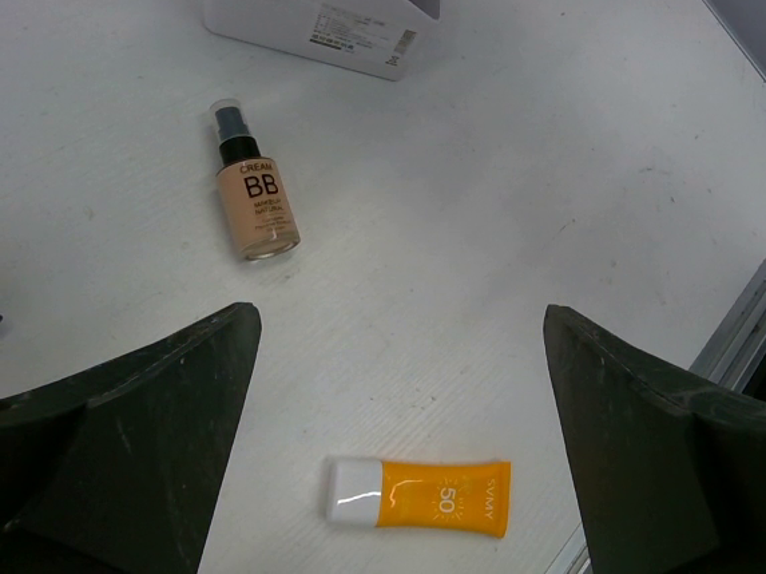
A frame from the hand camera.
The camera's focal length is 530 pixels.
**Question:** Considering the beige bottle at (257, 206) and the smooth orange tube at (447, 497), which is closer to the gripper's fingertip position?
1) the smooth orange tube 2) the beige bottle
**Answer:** 2

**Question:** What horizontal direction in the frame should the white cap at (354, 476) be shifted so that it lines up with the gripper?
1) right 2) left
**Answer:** 1

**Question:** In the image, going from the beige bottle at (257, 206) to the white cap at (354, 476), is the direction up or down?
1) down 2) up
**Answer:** 1

